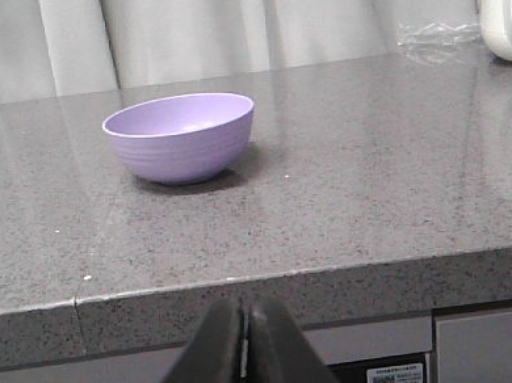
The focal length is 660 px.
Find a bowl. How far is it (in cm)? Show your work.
Location: (179, 139)
Edge pixels: (113, 147), (250, 132)
Apparent span = √((250 - 113)² + (147 - 132)²) = 138 px
Physical span ≈ 11.5 cm
Depth = focal length · physical span / apparent span = 660 · 11.5 / 138 = 55.0 cm
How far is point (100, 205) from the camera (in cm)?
55.5
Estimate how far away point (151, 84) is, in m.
1.019
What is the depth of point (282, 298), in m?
0.413
